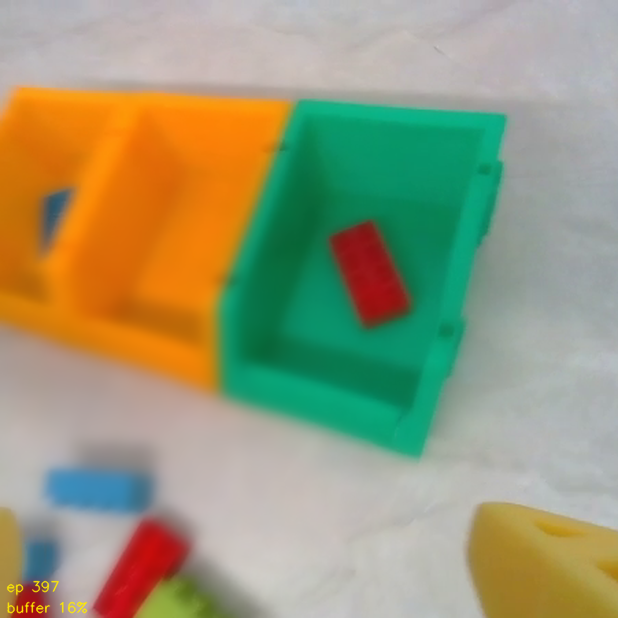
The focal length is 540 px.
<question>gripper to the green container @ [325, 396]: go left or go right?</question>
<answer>Right</answer>
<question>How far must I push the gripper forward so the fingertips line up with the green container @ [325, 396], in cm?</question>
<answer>18.3 centimetres</answer>
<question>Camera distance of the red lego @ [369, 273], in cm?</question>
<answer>33.5 centimetres</answer>
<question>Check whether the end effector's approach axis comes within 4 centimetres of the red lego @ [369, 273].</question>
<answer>Nope</answer>
